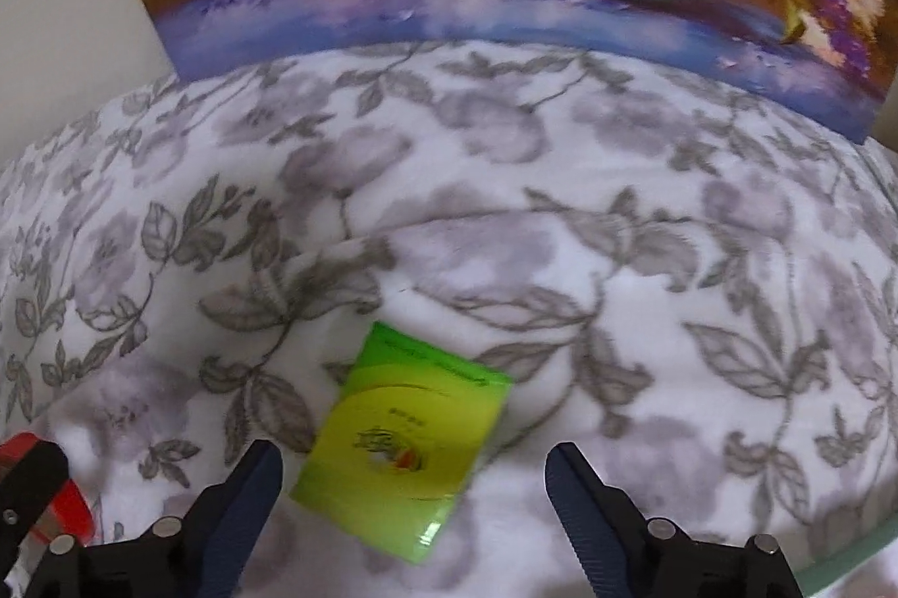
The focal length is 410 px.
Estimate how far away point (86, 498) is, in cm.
14.6
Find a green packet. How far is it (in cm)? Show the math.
Position in the image: (401, 439)
Edges: (334, 408), (467, 474)
Span in pixels = √((467 − 334)² + (474 − 408)²) = 148 px
Real span ≈ 4.5 cm
Distance from the camera = focal length × real span ÷ span in pixels = 410 × 4.5 ÷ 148 = 12.5 cm
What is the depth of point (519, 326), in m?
0.145
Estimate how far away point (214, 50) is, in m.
0.218
